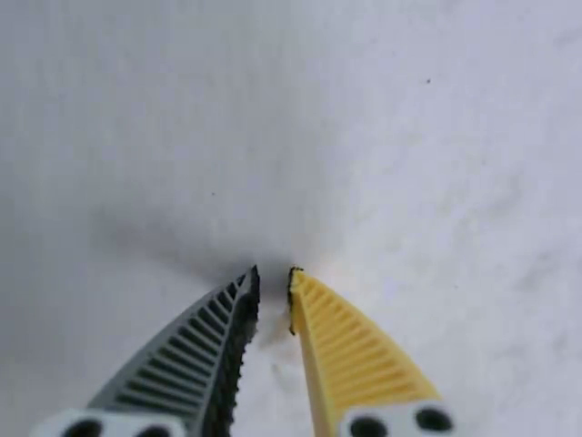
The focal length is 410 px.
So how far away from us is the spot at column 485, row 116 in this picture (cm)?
12.0
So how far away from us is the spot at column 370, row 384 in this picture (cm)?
8.8
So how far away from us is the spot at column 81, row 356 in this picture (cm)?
13.3
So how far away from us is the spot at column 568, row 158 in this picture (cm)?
12.3
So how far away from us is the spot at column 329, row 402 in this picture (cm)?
8.4
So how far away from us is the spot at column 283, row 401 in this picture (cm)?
13.8
